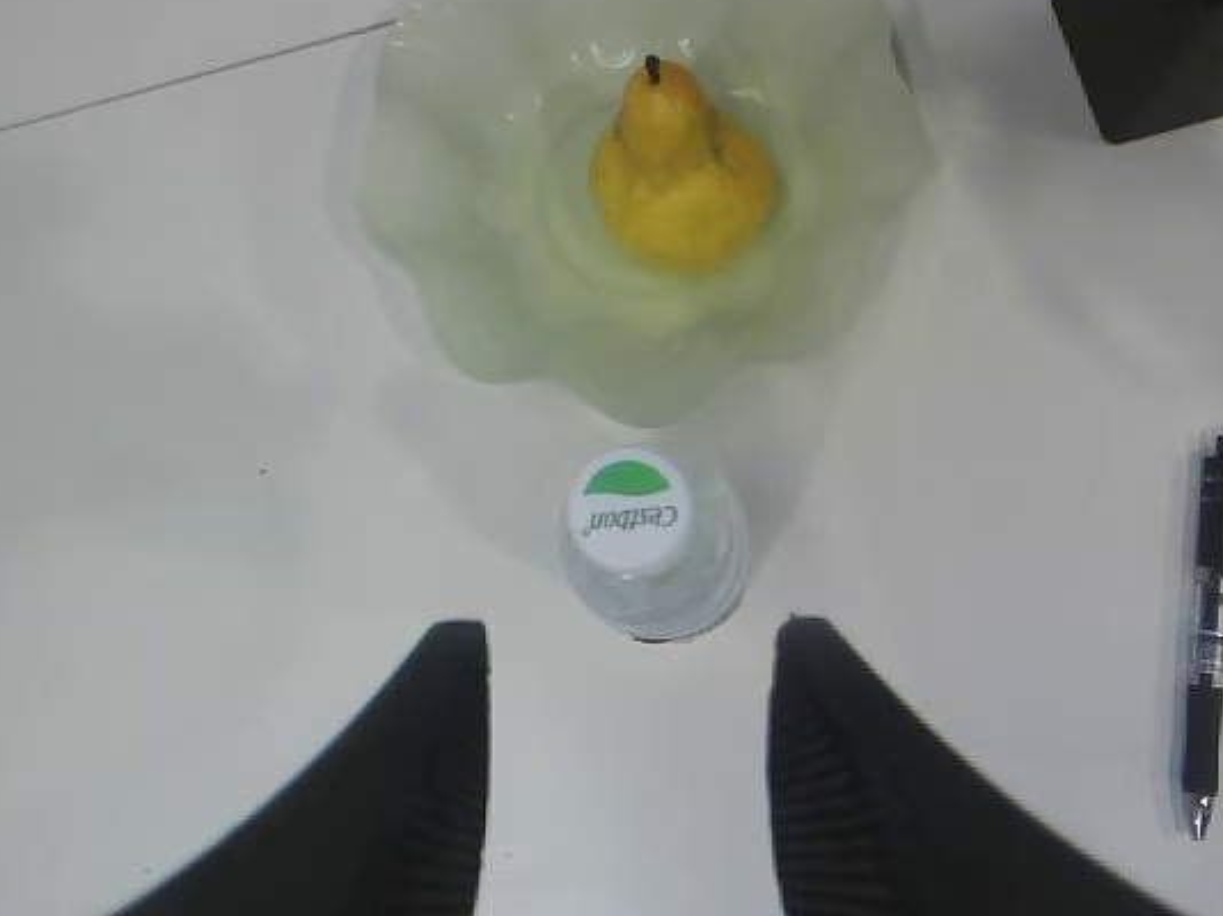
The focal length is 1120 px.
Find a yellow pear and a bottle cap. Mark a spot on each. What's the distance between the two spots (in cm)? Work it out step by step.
Yellow pear: pixel (683, 184), depth ≈ 41.6 cm
Bottle cap: pixel (628, 516), depth ≈ 27.8 cm
Difference across the image ≈ 11.2 cm
Depth difference = 41.6 - 27.8 = 13.8 cm
Distance = sqrt(difference across the image^2 + depth difference^2) = sqrt(11.2^2 + 13.8^2) = 17.8 cm
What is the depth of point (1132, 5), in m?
0.417
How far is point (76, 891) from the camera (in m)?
0.450
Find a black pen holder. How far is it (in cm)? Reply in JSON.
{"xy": [1166, 58], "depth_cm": 40.5}
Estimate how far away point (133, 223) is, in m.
0.512
